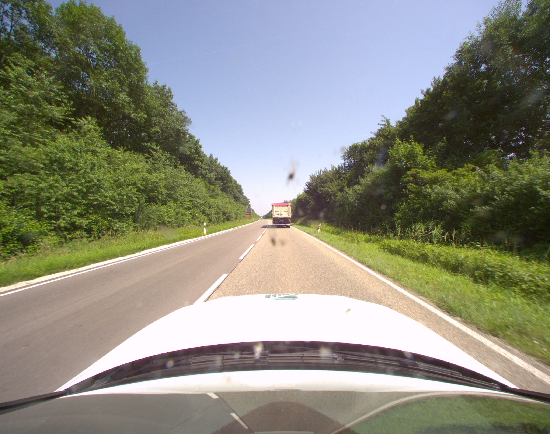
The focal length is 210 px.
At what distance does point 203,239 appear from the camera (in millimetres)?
14134

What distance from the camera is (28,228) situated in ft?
26.6

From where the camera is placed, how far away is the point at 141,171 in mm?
17040

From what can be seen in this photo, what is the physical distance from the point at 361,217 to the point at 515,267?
14829mm

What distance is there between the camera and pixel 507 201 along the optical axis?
23.0 ft

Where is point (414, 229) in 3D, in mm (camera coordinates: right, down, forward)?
(6681, 647, 10127)

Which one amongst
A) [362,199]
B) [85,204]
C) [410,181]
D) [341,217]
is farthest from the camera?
[341,217]

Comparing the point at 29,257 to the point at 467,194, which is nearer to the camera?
the point at 29,257

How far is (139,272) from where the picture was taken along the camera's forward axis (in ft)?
18.9

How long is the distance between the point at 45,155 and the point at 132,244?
6.05 meters

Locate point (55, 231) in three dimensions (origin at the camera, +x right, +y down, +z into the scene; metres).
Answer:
(-10.60, 0.76, 9.77)

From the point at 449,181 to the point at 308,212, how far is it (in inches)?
1358

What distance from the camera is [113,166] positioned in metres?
14.8

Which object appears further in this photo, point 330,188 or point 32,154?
point 330,188

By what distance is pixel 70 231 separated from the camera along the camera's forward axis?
11036mm

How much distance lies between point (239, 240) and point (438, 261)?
10206 mm

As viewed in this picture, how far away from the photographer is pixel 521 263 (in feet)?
16.3

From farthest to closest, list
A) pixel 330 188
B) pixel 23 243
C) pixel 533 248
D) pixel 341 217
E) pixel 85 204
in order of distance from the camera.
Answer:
pixel 330 188
pixel 341 217
pixel 85 204
pixel 23 243
pixel 533 248

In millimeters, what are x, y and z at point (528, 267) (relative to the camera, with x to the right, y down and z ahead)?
(5082, 1049, 4187)

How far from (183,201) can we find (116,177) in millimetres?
9955

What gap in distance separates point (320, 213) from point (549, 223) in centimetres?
2901

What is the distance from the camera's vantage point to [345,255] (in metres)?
8.05
